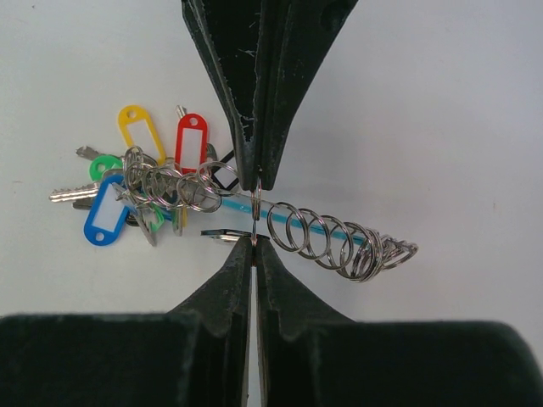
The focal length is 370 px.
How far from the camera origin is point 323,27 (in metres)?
0.100

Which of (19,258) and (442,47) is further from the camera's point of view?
(442,47)

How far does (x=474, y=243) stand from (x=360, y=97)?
0.212m

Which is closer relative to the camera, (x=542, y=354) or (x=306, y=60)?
(x=306, y=60)

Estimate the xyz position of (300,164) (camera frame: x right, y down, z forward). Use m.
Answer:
(0.025, -0.034, 0.320)

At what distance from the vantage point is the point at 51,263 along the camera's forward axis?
0.221 m

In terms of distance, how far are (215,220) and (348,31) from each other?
23.9cm

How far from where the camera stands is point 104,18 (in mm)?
255

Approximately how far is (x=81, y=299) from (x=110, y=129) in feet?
0.379

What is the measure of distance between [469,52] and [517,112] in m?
0.109

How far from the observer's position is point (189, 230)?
0.872 ft

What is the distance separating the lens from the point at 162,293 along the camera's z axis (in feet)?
0.823

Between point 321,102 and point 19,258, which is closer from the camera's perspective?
point 19,258

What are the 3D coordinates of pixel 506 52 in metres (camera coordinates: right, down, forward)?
(0.314, -0.203, 0.497)

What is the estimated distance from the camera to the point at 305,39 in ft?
0.333

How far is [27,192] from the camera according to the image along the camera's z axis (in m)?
0.220

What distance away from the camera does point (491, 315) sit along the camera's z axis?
413 mm

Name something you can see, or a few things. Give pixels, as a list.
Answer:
- keyring (166, 186)
